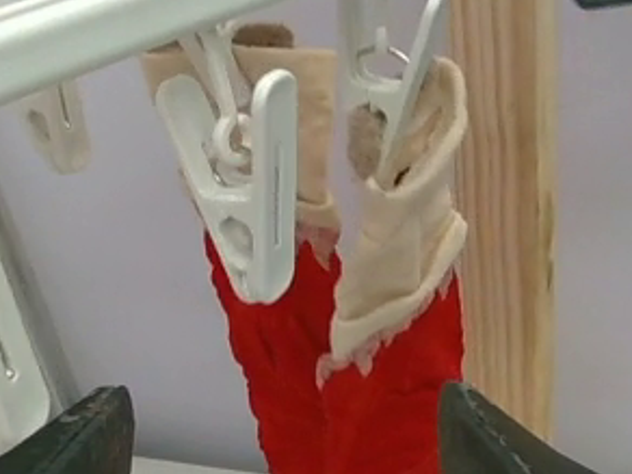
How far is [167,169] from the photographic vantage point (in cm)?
59.6

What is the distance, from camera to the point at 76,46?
0.168 meters

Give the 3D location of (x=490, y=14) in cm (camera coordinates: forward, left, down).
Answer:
(36.6, -7.3, -9.3)

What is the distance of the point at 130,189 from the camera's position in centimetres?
61.6

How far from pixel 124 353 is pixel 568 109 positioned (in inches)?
16.23

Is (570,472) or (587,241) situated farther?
(587,241)

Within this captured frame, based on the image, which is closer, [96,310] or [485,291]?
[485,291]

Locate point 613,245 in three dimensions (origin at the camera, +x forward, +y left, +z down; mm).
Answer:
(519, -179, 6)

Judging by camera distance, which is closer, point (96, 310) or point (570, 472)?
point (570, 472)

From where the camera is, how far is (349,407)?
0.312 metres

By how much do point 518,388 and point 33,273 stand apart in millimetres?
420

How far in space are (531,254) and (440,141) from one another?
0.178m

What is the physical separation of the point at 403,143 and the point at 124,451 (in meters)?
0.141

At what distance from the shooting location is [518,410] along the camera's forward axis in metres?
0.468

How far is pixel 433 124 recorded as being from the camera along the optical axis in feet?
0.830

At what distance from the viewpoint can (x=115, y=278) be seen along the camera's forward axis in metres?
0.667

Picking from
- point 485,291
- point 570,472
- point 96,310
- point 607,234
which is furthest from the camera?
point 96,310

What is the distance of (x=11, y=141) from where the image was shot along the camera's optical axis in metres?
0.628

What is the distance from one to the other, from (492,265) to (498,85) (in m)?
0.095

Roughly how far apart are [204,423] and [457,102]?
1.734ft

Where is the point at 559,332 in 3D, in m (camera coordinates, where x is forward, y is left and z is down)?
(0.560, -0.159, 0.063)

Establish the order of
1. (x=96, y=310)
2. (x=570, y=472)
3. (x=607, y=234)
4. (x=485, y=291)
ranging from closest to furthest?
1. (x=570, y=472)
2. (x=485, y=291)
3. (x=607, y=234)
4. (x=96, y=310)

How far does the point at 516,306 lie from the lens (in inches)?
17.05
